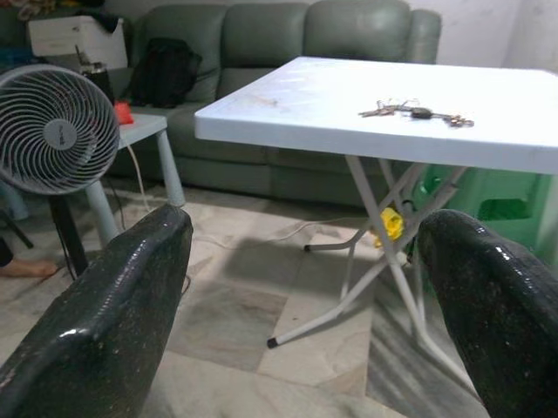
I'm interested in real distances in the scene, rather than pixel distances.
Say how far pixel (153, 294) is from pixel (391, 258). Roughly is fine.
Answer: Approximately 32 inches
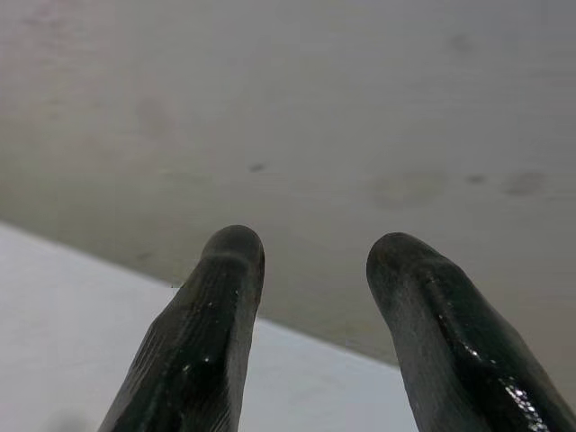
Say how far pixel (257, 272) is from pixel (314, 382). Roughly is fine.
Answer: Approximately 9 inches
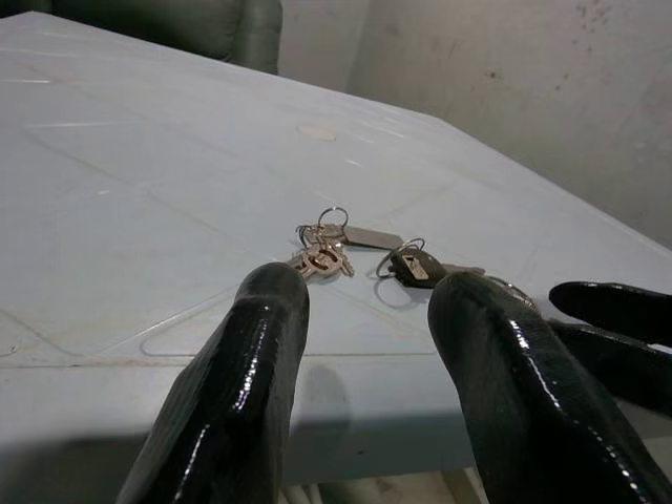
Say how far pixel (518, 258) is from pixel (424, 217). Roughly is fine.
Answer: Approximately 3 inches
